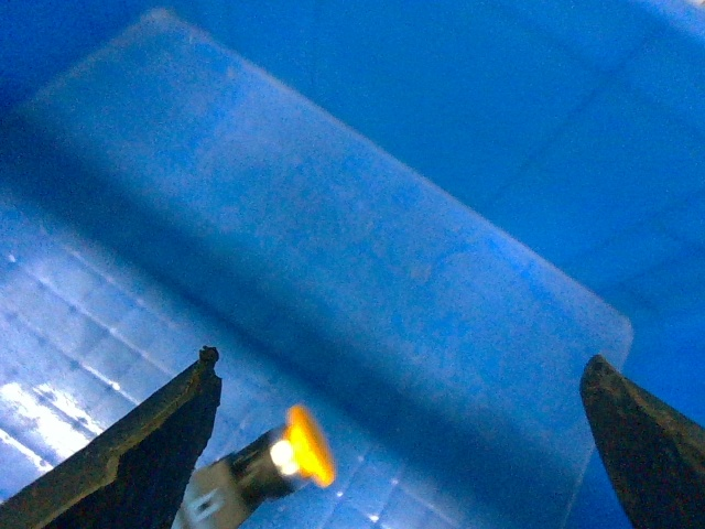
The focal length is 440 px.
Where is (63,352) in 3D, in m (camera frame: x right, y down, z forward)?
(-0.149, 0.038, 0.223)

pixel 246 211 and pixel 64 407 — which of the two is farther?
pixel 246 211

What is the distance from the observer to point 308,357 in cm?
24.8

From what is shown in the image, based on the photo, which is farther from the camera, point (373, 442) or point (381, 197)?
point (381, 197)

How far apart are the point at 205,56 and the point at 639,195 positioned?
0.885 feet

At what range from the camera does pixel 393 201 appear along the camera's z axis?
28.3 centimetres

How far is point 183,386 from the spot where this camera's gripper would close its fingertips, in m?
0.046

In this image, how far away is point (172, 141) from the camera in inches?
10.69

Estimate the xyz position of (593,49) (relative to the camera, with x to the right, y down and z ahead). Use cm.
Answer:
(9.1, -8.8, 17.2)

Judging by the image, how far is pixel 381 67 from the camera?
24.5 centimetres

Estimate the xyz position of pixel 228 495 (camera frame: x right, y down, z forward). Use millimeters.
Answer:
(-54, 91, 185)

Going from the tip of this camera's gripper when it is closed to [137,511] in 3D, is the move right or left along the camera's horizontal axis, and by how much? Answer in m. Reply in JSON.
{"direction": "left", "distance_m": 0.045}

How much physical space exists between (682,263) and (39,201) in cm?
34.8

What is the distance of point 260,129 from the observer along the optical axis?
0.282 m

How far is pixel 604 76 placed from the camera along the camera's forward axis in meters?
0.178

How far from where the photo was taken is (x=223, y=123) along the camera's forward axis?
280 millimetres

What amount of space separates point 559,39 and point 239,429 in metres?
0.229

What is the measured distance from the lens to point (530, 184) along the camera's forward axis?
0.823 ft

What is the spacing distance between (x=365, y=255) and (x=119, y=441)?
207mm

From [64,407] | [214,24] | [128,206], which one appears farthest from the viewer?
[214,24]

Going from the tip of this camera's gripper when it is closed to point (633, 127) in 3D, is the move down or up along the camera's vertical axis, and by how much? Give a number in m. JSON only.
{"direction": "up", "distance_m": 0.086}

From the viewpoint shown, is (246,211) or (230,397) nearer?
(230,397)

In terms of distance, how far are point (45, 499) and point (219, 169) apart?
23.4cm

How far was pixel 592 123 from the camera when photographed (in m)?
0.197

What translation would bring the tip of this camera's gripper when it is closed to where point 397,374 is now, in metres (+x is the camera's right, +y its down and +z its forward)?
(0.012, 0.033, 0.153)

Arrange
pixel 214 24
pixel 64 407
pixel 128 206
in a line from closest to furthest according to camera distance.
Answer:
pixel 64 407
pixel 128 206
pixel 214 24

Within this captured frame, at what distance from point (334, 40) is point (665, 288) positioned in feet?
0.770
